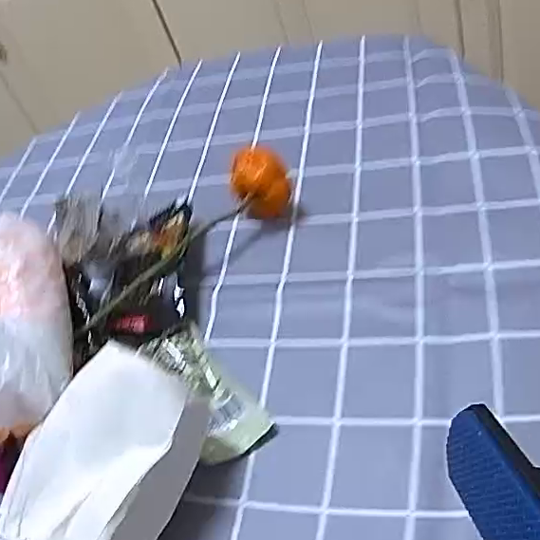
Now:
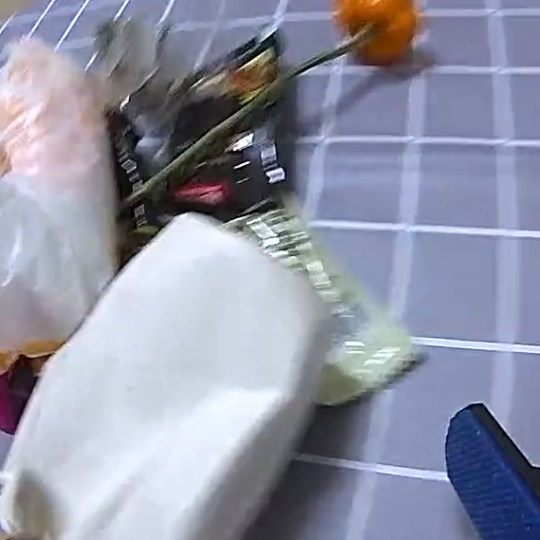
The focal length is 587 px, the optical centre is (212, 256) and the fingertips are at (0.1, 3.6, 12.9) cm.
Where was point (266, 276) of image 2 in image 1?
[156, 380]
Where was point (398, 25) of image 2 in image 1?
[273, 191]
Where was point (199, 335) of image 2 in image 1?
[117, 416]
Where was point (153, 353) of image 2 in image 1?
[90, 429]
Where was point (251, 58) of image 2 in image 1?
[168, 221]
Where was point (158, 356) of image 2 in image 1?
[92, 431]
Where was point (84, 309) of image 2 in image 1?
[51, 403]
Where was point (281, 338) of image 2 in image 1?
[164, 417]
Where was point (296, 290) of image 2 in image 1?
[174, 388]
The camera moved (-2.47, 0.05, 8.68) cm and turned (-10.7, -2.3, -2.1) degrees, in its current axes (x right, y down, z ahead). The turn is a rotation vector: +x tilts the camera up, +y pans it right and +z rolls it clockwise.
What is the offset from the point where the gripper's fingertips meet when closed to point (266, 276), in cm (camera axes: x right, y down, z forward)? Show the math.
In image 1: (156, 380)
Lens distortion: small
Corrected for the turn = (156, 380) rotated by (10.7, 2.3, 2.1) degrees = (178, 267)
Disparity in x = 178 - 266 = -88 px
Pixels from centre = 178 - 212 = -34 px
Depth = (focal length · move right - pixels from centre · move ahead) / disparity = (587 · (-2.47) - (-34) · 8.68) / (-88) = (-1449.89 - (-295.12)) / (-88) = -1154.77 / (-88) = 13.1 cm
Right of the camera = (x - centre x) · depth / focal length = (266 - 212) · 13.1 / 587 = 1.2 cm
Down from the camera = (y - centre y) · depth / focal length = (276 - 256) · 13.1 / 587 = 0.4 cm
From the fingertips = (right, down, depth) - fingertips = (1.2, 0.4, 13.1) - (0.1, 3.6, 12.9) = (1.1, -3.2, 0.2) cm
Would closing now pinch that exact spot? no
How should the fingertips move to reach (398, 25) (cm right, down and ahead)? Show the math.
In image 1: (273, 191)
Lens distortion: too large to triangulate
Depth ≈ 20.2 cm
Right of the camera ≈ 7.0 cm
Down from the camera ≈ -8.7 cm
From the fingertips = (right, down, depth) - fingertips = (7.0, -8.7, 20.2) - (0.1, 3.6, 12.9) = (6.9, -12.3, 7.3) cm
Would closing now pinch that exact spot? no
